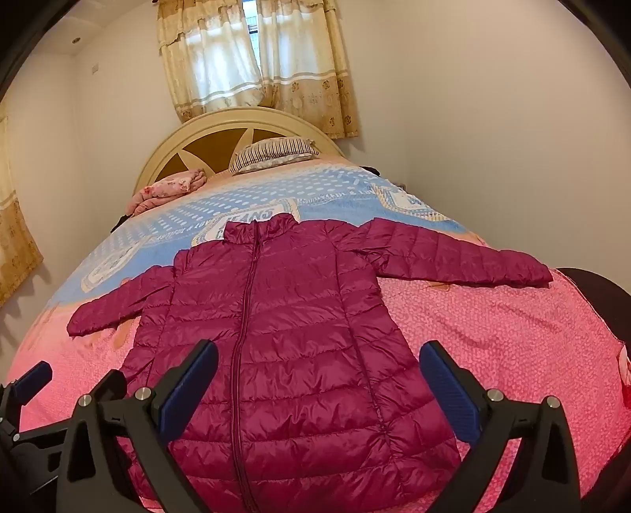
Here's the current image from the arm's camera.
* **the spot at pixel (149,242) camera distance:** 0.71 m
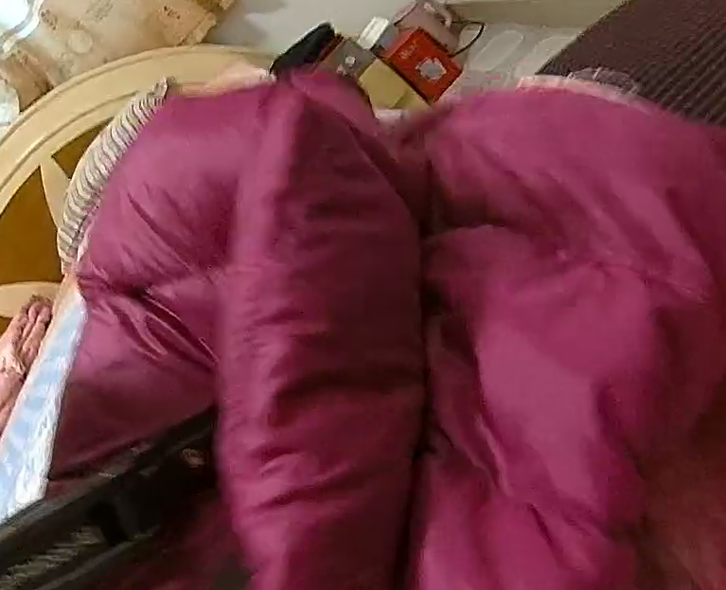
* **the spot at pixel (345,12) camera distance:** 1.92 m
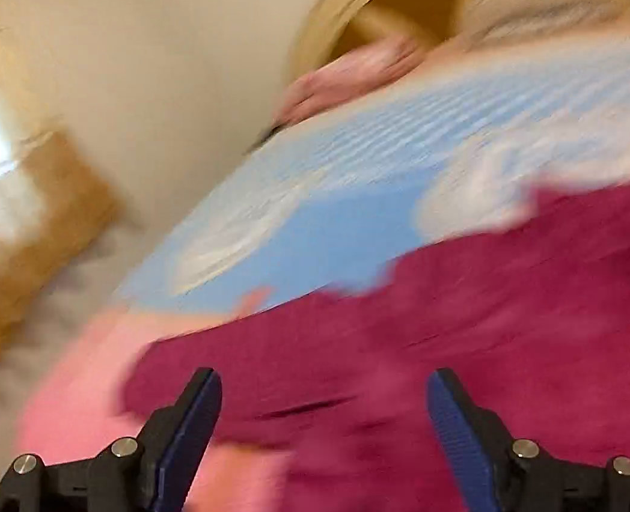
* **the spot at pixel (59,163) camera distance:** 1.38 m
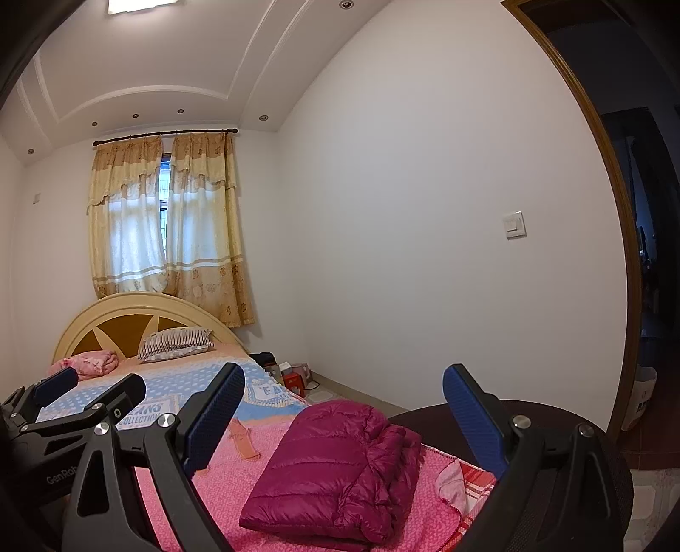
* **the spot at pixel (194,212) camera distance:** 1.97 m
